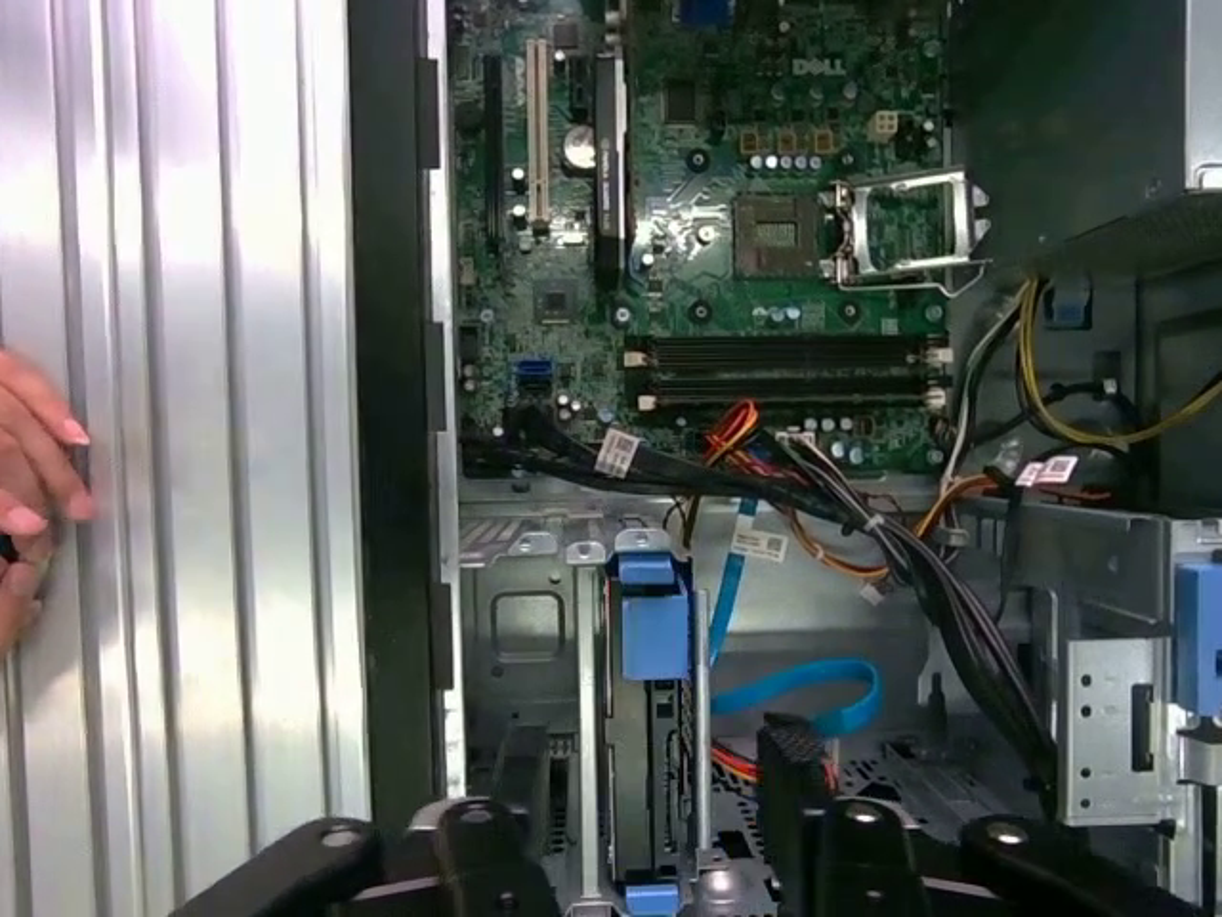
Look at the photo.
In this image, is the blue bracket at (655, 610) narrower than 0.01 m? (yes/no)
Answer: No
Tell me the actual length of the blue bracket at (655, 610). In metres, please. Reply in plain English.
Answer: Maybe 0.040 m.
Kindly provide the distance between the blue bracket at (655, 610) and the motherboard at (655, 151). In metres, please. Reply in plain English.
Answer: approx 0.241 m
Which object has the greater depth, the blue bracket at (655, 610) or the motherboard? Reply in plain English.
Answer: The motherboard sits farther back.
